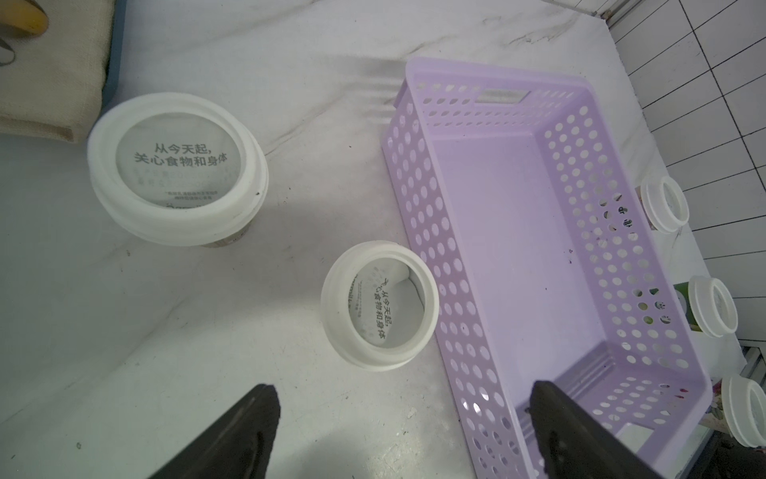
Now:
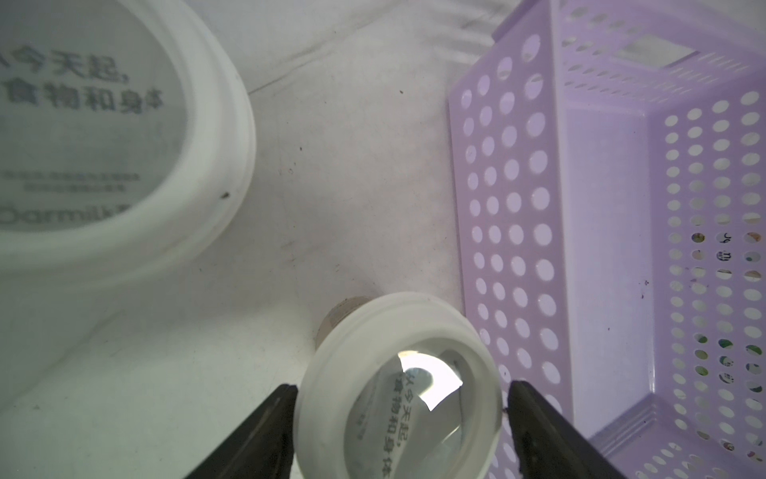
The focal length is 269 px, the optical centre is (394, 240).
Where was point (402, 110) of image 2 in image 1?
[351, 156]
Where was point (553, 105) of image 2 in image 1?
[424, 133]
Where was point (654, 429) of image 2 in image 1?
[614, 371]
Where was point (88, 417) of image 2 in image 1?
[168, 370]
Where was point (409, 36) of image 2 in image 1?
[349, 114]
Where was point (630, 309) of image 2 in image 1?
[563, 273]
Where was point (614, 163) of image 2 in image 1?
[516, 169]
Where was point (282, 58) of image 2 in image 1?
[272, 139]
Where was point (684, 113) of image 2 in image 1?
[553, 127]
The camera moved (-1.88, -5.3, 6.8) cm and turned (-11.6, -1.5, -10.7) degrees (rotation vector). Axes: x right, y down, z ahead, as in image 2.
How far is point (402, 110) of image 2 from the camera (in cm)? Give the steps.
In image 1: (351, 156)
Lens distortion: small, but non-square pixels can throw off triangulation
Estimated depth ≈ 15.8 cm
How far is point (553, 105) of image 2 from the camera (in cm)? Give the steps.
In image 1: (424, 133)
Lens distortion: small, but non-square pixels can throw off triangulation
Estimated depth ≈ 10.3 cm
